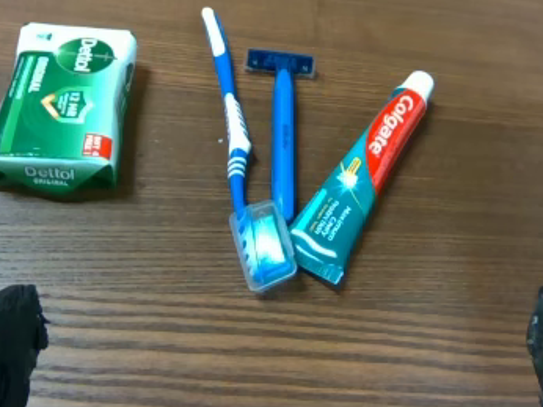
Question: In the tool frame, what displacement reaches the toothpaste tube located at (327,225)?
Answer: Move 18 mm right, 71 mm down and 122 mm forward.

